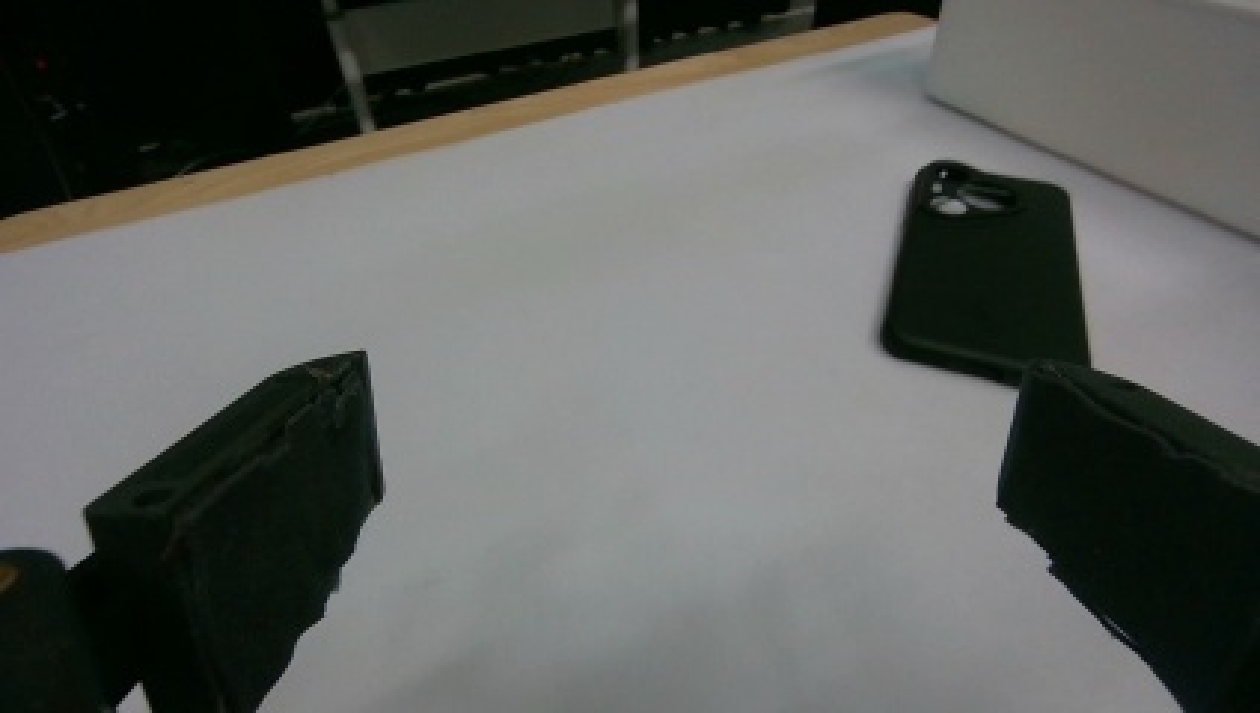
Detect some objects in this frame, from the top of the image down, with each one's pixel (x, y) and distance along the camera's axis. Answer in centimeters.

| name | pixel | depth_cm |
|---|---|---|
| white box | [1160, 96] | 32.5 |
| black phone case | [985, 280] | 28.4 |

